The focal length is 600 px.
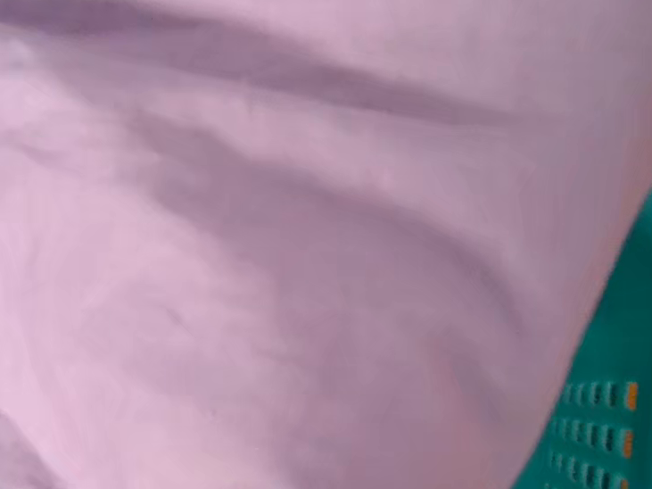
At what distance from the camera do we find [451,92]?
0.366 feet

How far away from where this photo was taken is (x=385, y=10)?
11.4 cm

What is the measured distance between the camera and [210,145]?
10.2cm

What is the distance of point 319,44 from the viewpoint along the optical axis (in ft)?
0.368

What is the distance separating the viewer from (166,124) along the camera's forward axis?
0.100m

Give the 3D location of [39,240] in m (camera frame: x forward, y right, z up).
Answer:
(0.099, -0.049, 0.001)

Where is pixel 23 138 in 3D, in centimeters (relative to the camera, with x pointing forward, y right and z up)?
(9.8, -5.0, 1.6)

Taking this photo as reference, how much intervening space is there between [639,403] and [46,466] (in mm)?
124

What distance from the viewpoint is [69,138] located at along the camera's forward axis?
0.318 ft

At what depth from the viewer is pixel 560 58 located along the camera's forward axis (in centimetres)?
11.5

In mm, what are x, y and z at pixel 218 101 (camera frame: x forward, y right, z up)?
(103, -19, 22)

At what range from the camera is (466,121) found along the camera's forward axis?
0.110 meters

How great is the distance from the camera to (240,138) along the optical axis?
103 millimetres
